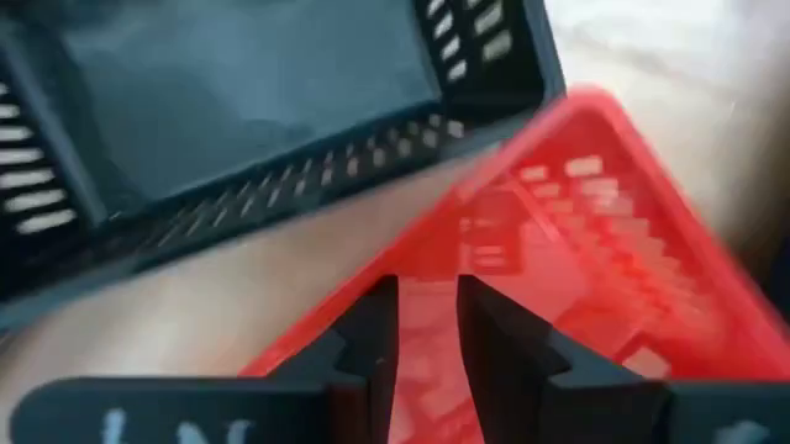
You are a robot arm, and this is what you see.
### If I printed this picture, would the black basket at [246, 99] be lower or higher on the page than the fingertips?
Higher

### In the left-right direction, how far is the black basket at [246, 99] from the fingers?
Left: 0.059 m

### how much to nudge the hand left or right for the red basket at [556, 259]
Right: 0.049 m

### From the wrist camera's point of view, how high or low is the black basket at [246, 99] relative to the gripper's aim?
Up: 0.047 m

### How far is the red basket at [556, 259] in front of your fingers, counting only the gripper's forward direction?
0.036 m

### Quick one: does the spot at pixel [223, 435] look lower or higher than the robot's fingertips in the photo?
Lower

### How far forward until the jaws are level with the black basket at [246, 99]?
0.042 m

